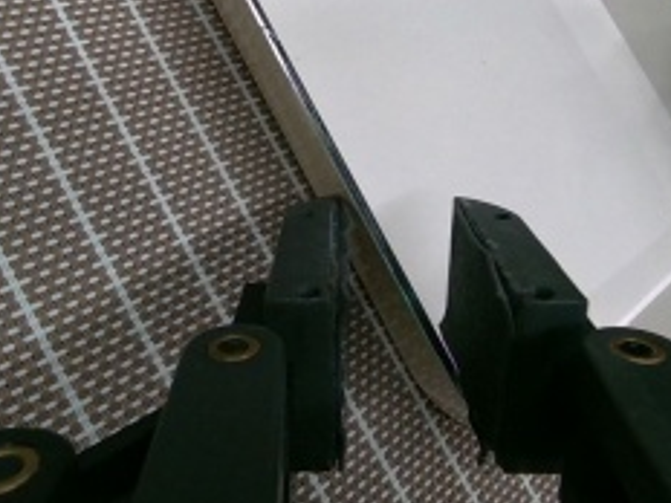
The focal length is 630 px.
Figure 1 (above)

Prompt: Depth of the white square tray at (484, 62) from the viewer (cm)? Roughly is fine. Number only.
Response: 16

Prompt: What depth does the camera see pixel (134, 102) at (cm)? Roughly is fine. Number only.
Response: 11

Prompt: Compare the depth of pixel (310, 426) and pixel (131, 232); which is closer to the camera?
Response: pixel (310, 426)

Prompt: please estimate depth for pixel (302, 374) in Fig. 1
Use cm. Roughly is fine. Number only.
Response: 7

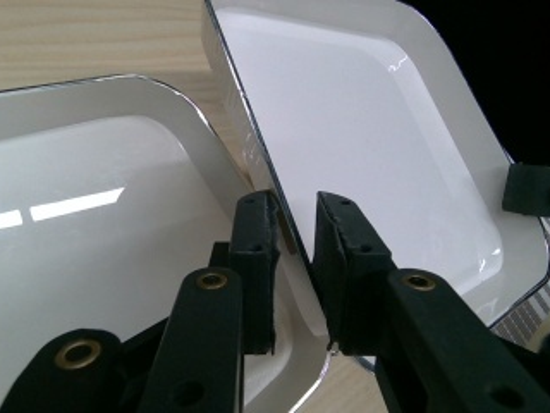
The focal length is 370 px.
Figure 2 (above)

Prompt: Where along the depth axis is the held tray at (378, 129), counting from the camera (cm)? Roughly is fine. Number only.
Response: 18

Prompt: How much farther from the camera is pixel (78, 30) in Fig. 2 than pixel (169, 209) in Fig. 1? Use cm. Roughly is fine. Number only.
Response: 9

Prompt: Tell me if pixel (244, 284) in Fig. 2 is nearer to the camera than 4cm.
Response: No

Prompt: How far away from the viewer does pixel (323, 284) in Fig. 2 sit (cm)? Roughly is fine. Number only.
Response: 9

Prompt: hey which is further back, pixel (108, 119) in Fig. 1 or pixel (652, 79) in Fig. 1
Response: pixel (652, 79) in Fig. 1

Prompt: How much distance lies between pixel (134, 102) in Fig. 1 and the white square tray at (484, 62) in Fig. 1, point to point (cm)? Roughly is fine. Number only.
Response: 9

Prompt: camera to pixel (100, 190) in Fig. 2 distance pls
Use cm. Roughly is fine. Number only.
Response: 16

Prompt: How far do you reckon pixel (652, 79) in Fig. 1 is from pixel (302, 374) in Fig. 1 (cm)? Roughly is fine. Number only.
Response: 18

